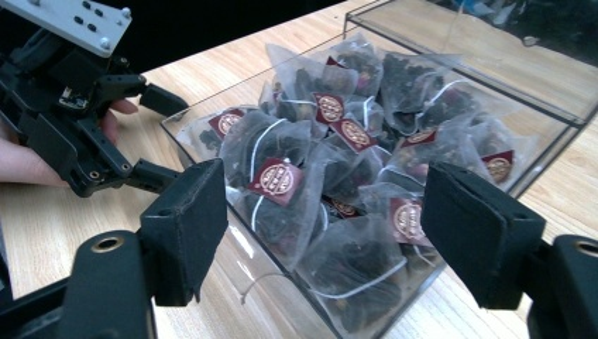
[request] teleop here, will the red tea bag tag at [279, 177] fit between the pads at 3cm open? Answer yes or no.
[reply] yes
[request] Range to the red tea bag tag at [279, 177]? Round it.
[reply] approximately 14cm
